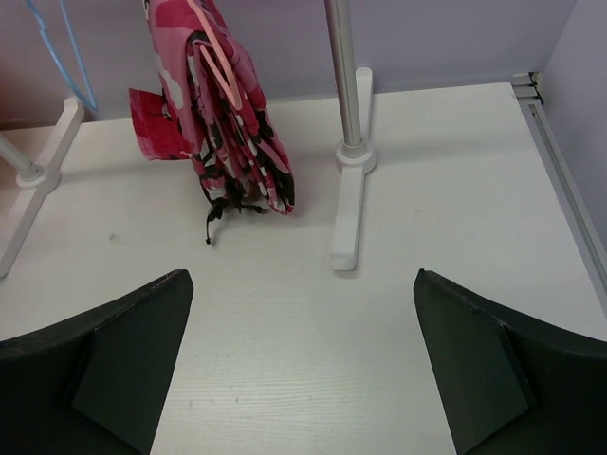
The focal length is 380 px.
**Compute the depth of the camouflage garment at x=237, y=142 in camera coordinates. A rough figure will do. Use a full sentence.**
The camera is separated from the camouflage garment at x=237, y=142 by 40 cm.

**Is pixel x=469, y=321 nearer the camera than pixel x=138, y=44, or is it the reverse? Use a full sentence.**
In the depth comparison of pixel x=469, y=321 and pixel x=138, y=44, the closer one is pixel x=469, y=321.

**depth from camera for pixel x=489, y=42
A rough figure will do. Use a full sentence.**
Looking through the camera, pixel x=489, y=42 is about 57 cm away.

